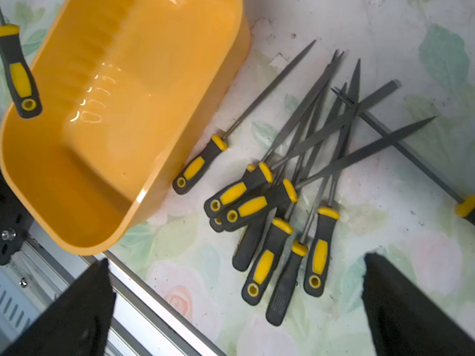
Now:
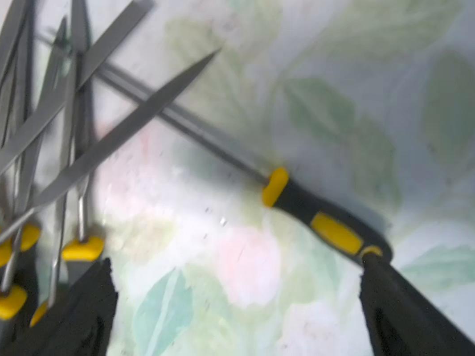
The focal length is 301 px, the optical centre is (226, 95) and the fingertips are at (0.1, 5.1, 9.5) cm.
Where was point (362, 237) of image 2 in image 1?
out of view
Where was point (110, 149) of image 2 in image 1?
[359, 158]
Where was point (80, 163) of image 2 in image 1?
[340, 162]
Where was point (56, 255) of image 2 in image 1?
[311, 213]
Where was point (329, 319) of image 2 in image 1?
out of view
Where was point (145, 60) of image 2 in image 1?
[387, 113]
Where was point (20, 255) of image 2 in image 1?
[293, 205]
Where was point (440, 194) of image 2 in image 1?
out of view
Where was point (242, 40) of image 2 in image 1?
[452, 113]
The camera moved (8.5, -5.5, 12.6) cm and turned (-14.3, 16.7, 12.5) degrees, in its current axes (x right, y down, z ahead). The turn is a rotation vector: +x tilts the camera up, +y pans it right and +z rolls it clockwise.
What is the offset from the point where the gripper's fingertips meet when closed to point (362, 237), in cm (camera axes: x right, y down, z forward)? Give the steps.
Match in image 1: out of view, so can't triangulate
Depth by eye ≈ 12.7 cm
Right of the camera ≈ 5.7 cm
Down from the camera ≈ 5.6 cm
Offset = (right, down, depth) - fingertips = (5.7, 5.6, 12.7) - (0.1, 5.1, 9.5) = (5.6, 0.5, 3.2) cm
If I closed now, would that point be between the fingertips? no
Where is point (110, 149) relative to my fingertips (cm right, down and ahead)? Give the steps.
Match in image 1: (359, 158)
Lens distortion: small
With the camera's turn undone = (359, 158) rotated by (14.3, -16.7, -12.5) degrees = (265, 62)
Shift in x = 265 - 110 = 155 px
Pixels from centre = 265 - 226 = 39 px
Depth = (focal length · move right - pixels from centre · move ahead) / shift = (301 · 8.5 - 39 · 12.6) / 155 = (2558.5 - 491.4) / 155 = 2067.1 / 155 = 13.3 cm
Right of the camera = (x - centre x) · depth / focal length = (110 - 226) · 13.3 / 301 = -5.1 cm
Down from the camera = (y - centre y) · depth / focal length = (149 - 95) · 13.3 / 301 = 2.4 cm
Offset = (right, down, depth) - fingertips = (-5.1, 2.4, 13.3) - (0.1, 5.1, 9.5) = (-5.2, -2.7, 3.8) cm
If I closed now, would that point be between the fingertips? no
